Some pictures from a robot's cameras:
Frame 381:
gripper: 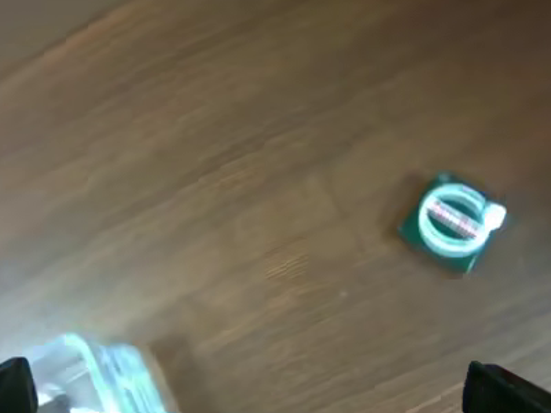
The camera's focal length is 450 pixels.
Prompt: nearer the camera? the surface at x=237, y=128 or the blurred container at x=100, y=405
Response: the blurred container at x=100, y=405

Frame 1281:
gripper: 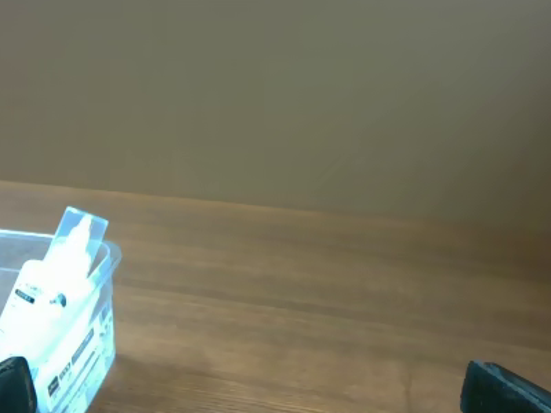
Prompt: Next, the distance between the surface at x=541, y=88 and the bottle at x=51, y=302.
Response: approx. 55.8 cm

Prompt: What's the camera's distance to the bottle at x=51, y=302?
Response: approx. 28.6 cm

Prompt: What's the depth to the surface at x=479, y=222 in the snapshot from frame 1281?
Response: approx. 61.5 cm

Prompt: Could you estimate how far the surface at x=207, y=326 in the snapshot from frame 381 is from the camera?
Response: approx. 40.3 cm

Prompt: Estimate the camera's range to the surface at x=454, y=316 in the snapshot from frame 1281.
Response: approx. 43.3 cm

